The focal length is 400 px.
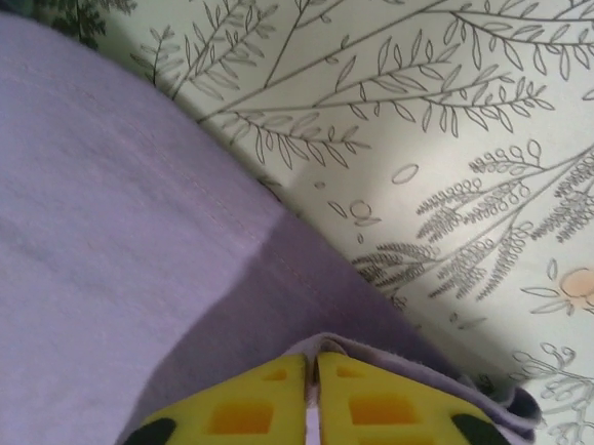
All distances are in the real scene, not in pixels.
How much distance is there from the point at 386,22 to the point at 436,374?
9.4cm

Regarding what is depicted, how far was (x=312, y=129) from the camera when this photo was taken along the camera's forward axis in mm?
108

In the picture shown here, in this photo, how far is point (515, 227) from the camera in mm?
109

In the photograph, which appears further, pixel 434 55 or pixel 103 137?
pixel 103 137

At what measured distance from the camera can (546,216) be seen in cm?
10.6

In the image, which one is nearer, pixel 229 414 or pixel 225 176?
pixel 229 414

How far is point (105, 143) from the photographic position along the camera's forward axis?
121 mm

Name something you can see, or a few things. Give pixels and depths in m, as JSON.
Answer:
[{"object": "purple t-shirt", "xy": [97, 230], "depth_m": 0.137}]

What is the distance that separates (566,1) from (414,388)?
0.086 m

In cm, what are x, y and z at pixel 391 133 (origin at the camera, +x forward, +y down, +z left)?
(10.4, -2.3, -2.5)

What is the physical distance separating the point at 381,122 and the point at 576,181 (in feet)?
0.172

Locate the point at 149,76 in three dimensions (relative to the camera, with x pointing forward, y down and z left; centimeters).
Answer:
(11.0, -4.0, 4.1)

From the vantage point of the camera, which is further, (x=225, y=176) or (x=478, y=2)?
(x=225, y=176)

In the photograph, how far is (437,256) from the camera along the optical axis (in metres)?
0.119

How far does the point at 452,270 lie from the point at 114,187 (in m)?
0.108

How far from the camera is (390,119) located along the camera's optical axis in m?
0.103

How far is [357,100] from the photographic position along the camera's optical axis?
0.102m

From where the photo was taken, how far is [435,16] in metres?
0.090
